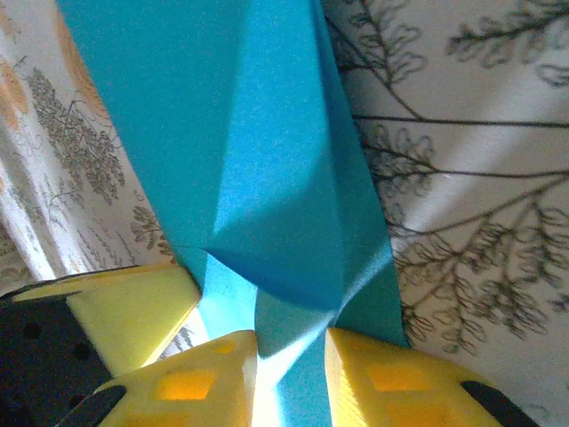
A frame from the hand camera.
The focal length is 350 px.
Query: What's the 3D distance the point at (2,291) to the paper at (267,133)? Use a full sentence.
Result: The actual distance between the point at (2,291) and the paper at (267,133) is close to 66.6 cm.
Query: Between the point at (345,180) and the point at (364,359), what's the distance? Use a full sentence.
Result: The point at (364,359) lies at a distance from the point at (345,180) of about 3.7 cm.
Query: how far away is the point at (345,180) from the camera in this shot
Use a full sentence.
Result: In this image, the depth of the point at (345,180) is roughly 6.7 cm.
Query: How much more distant than the point at (212,135) is the point at (140,279)? Use a full sentence.
Result: The front-to-back separation from the point at (212,135) back to the point at (140,279) is 3.4 cm.
Query: I'm wondering how far the point at (212,135) is from the point at (140,279). Use a full sentence.
Result: The vector from the point at (140,279) to the point at (212,135) has a length of 6.4 cm.
